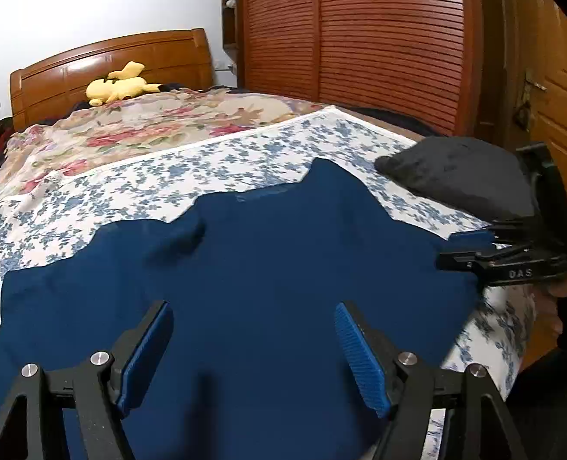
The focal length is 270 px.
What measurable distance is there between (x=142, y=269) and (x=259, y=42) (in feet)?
4.976

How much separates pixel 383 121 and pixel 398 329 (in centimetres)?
69.9

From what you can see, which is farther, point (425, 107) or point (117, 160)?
point (425, 107)

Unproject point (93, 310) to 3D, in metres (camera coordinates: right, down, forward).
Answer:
(-0.169, 0.072, 0.188)

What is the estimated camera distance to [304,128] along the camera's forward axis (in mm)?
698

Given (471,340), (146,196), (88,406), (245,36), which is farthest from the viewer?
(245,36)

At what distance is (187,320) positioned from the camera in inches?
7.49

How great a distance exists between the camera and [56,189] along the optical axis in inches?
16.28

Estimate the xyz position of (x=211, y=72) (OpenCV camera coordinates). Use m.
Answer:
(-0.479, -1.127, 1.617)

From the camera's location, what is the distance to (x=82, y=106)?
1.046m

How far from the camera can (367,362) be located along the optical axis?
7.7 centimetres

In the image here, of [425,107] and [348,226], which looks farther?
[425,107]

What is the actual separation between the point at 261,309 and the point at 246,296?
2.0 centimetres

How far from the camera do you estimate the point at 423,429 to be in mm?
45

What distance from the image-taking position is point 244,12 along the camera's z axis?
1.216 meters

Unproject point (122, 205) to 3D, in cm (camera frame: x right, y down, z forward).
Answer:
(-25.4, -4.1, 37.0)

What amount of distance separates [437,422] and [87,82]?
75.18 inches

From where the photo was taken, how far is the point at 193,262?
0.811 ft

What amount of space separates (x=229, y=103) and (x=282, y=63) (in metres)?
0.443

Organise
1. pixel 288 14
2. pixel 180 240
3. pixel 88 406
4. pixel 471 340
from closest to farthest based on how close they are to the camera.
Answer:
1. pixel 88 406
2. pixel 471 340
3. pixel 180 240
4. pixel 288 14

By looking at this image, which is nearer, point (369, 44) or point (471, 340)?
point (471, 340)

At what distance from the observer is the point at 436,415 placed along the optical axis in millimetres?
130

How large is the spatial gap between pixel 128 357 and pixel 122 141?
0.844 metres
